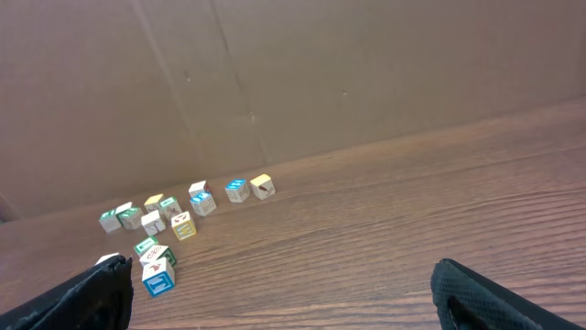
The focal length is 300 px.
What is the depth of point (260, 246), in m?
0.412
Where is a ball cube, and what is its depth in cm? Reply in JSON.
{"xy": [236, 188], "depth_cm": 52.7}
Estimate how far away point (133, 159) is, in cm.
70.2
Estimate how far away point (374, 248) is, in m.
0.347
